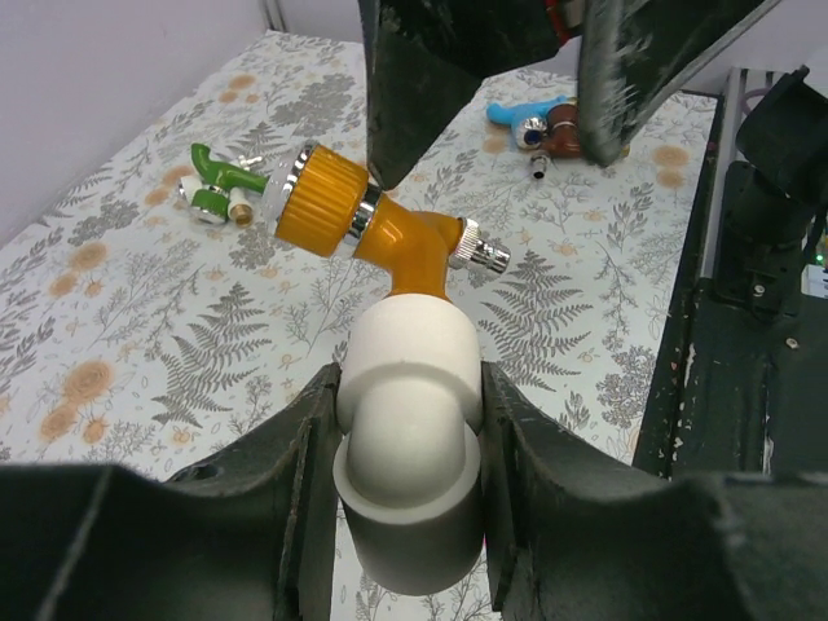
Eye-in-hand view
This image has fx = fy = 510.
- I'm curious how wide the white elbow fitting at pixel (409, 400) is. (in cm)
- 3.0 cm
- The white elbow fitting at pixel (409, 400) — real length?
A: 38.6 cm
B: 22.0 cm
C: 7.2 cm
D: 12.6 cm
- C
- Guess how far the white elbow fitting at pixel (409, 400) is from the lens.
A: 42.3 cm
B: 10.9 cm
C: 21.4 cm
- B
